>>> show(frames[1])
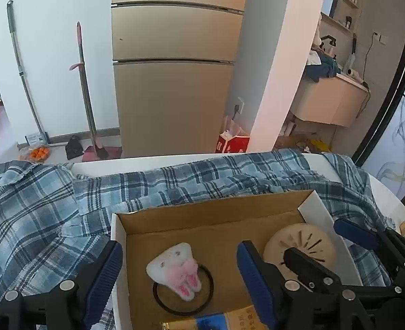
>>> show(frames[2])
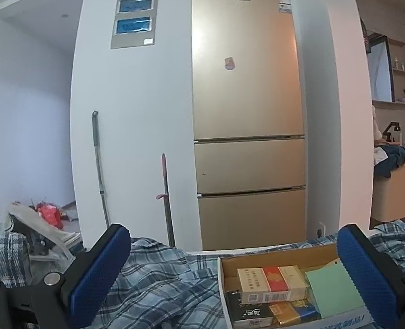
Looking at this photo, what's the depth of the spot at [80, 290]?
2.8 in
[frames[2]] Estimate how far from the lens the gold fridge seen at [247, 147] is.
43.9 in
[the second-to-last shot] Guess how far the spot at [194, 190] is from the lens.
10.1 in
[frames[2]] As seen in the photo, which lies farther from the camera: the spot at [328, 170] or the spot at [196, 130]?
the spot at [328, 170]
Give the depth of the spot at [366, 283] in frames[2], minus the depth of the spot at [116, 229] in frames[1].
-3.5 in
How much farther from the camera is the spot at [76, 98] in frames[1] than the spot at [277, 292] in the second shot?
36.5 in
